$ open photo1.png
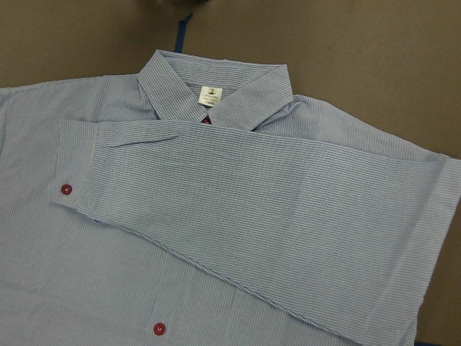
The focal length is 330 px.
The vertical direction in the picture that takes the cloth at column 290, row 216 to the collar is up.
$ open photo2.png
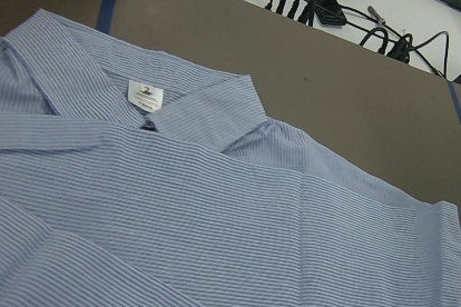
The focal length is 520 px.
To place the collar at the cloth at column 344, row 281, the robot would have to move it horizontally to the right in the image.
